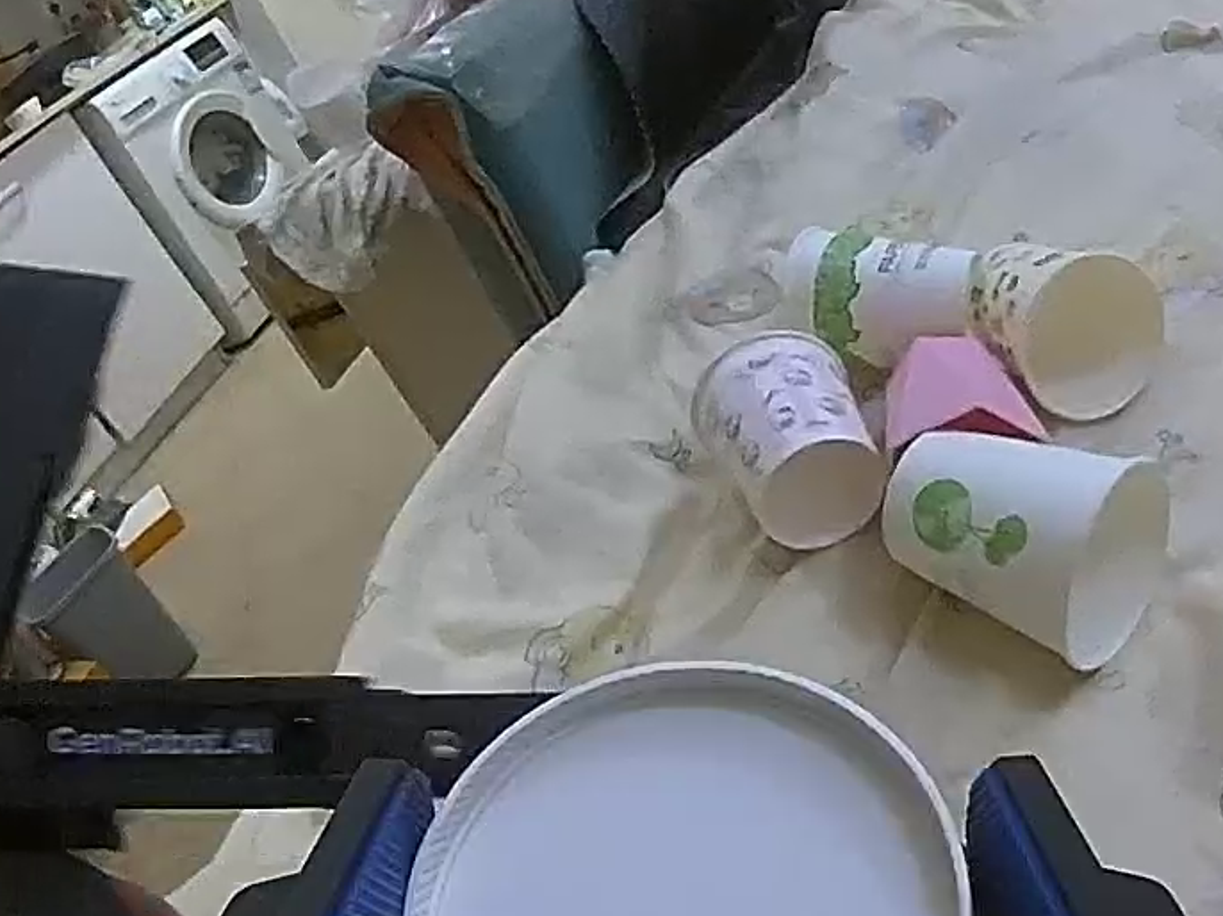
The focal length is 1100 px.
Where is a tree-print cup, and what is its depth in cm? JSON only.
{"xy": [1056, 540], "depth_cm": 31.8}
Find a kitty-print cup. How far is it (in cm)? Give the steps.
Position in the image: (778, 412)
Endpoints: (742, 343), (834, 540)
Size in pixels = √((834 − 742)² + (540 − 343)²) = 217 px
Real size ≈ 9.0 cm
Distance = focal length × real size / size in pixels = 1100 × 9.0 / 217 = 45.6 cm
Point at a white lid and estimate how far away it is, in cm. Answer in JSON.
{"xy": [689, 911], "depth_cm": 10.3}
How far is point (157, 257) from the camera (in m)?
2.563
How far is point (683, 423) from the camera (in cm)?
51.4
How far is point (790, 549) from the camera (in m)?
0.452
